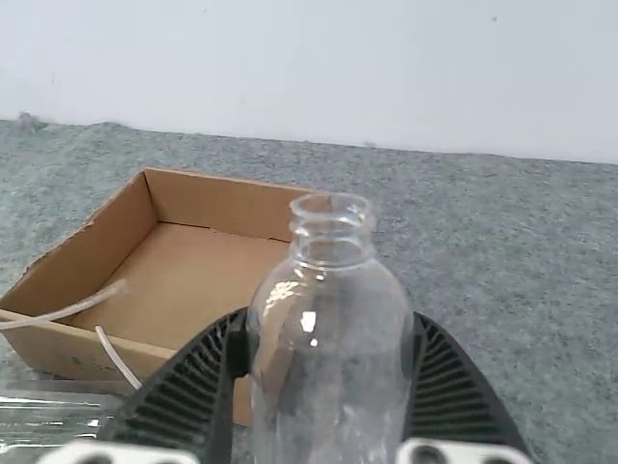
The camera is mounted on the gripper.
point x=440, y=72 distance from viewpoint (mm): 408
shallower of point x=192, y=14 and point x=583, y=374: point x=583, y=374
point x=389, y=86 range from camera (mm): 425
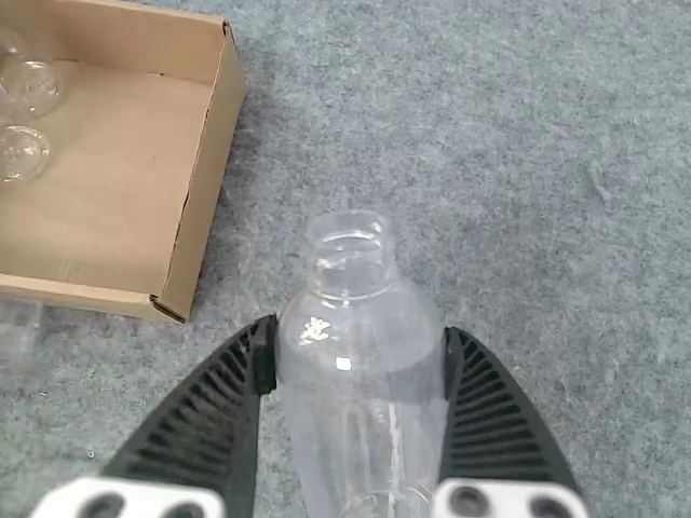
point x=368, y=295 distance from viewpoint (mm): 140
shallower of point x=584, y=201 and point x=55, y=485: point x=55, y=485
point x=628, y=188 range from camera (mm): 306
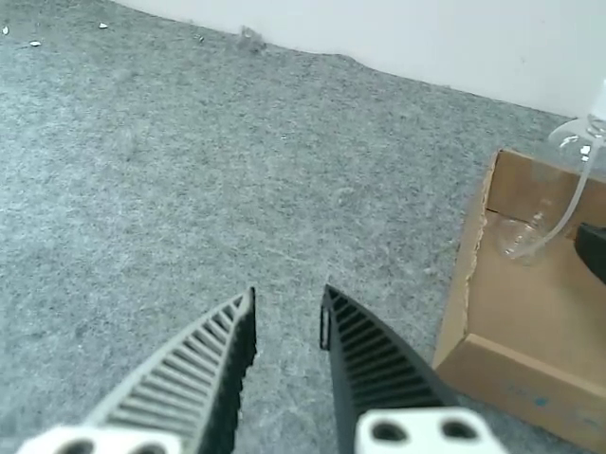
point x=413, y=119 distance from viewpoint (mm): 316
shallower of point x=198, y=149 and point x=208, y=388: point x=208, y=388
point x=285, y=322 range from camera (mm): 221
